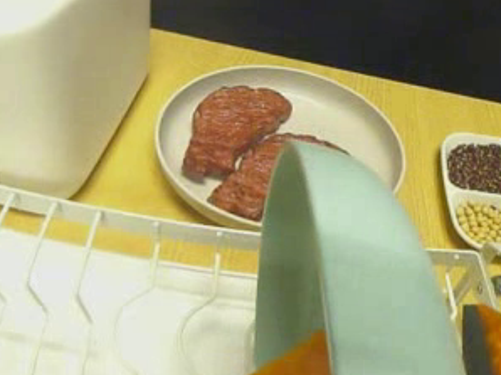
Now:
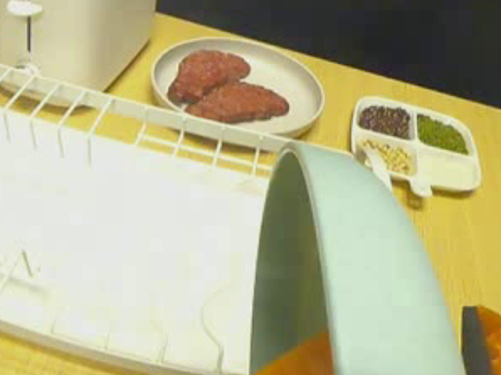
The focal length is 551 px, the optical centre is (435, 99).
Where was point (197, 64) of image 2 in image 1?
[219, 112]
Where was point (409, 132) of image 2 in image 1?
out of view
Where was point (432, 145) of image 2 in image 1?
out of view
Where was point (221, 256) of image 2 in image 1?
out of view
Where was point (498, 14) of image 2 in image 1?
out of view
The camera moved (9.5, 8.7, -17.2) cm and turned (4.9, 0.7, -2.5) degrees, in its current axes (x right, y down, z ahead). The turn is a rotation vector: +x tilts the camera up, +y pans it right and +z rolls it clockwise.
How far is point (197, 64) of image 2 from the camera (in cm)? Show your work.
Same point in image 1: (219, 112)
Lens distortion: too large to triangulate
Depth by eye ≈ 60.7 cm
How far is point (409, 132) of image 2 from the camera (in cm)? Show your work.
Same point in image 1: out of view, so can't triangulate
Depth by eye ≈ 65.7 cm
